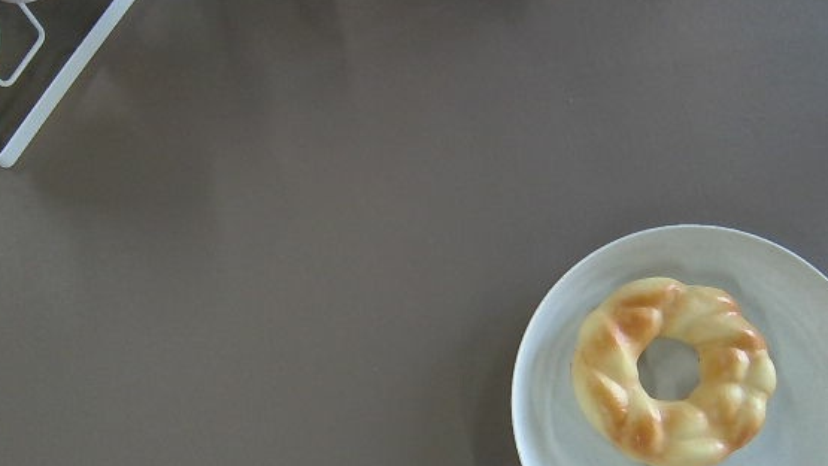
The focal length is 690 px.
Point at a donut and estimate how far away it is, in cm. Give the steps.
Location: (676, 436)
Edges: (610, 295), (732, 451)
Span in the image = √((732 − 610)² + (451 − 295)²) = 198 px
Real span ≈ 10.1 cm
Depth = focal length × real span / span in the image = 690 × 10.1 / 198 = 35.2 cm
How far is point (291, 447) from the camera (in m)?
0.391
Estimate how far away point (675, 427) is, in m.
0.356
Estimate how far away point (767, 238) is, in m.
0.400
